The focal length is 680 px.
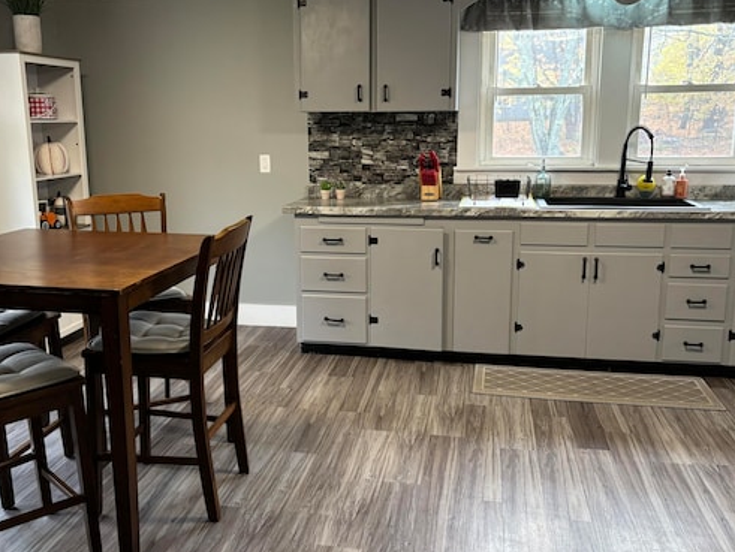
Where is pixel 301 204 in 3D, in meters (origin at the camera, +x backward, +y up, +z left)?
(-3.88, 0.41, 0.38)

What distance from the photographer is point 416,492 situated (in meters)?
2.50

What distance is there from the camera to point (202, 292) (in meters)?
2.05

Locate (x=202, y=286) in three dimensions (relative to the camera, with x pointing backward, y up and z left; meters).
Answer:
(-2.04, -0.03, 0.49)

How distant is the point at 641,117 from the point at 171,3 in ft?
9.61

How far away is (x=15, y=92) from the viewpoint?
3667 mm

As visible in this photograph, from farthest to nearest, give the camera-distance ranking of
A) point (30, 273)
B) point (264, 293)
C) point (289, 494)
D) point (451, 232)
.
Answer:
point (264, 293) > point (451, 232) > point (289, 494) > point (30, 273)

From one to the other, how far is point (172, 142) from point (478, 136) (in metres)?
1.95

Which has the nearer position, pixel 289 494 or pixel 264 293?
pixel 289 494

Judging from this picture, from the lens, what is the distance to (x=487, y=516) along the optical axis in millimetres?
2345

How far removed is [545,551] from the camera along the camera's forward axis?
2.16m

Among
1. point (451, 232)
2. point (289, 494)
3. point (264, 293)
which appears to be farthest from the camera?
point (264, 293)

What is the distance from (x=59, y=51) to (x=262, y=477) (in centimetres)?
326

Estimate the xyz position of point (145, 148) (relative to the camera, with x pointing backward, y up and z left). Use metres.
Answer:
(-4.42, 0.83, 1.45)

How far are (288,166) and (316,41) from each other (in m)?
0.83

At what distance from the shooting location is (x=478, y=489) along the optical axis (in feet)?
8.26

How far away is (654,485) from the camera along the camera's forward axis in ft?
8.37

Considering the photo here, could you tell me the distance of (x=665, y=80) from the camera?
3886 millimetres

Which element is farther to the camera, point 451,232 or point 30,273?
point 451,232

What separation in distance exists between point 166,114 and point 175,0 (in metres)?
0.70

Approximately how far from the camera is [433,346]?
150 inches

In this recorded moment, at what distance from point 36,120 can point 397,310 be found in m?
2.33
